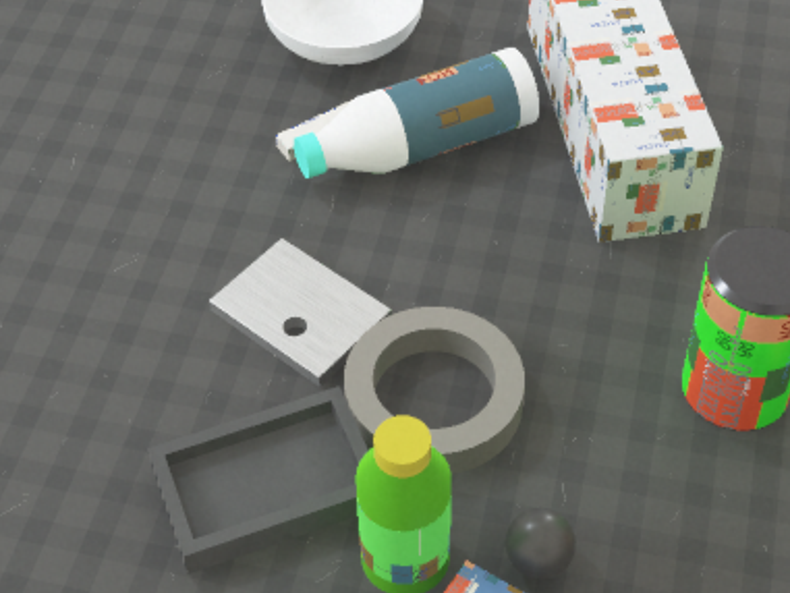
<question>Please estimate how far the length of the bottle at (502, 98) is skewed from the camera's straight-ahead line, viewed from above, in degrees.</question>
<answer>67</answer>
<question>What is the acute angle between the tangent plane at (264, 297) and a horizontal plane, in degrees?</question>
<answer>0</answer>
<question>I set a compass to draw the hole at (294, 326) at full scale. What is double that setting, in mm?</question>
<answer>16</answer>
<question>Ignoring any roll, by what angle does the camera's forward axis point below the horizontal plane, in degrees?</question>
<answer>51</answer>
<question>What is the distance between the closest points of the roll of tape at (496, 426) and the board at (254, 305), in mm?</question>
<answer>6</answer>
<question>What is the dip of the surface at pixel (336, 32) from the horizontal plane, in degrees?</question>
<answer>0</answer>
